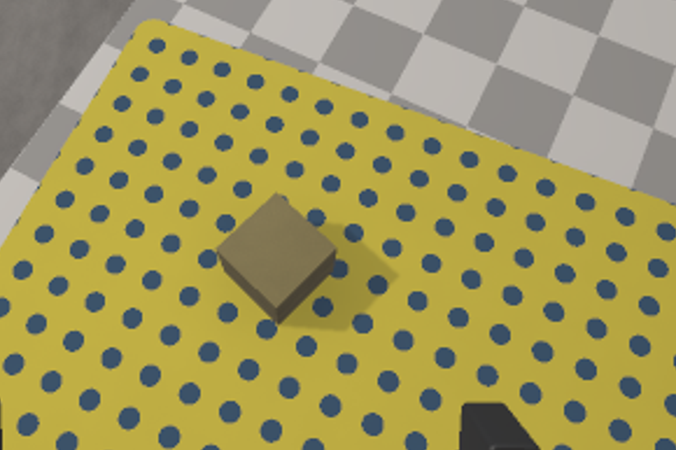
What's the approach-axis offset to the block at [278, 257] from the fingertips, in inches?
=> 7.9 in or so.
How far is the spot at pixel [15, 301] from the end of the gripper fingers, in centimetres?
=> About 28.4 cm.
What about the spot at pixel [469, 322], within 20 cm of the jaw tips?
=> no
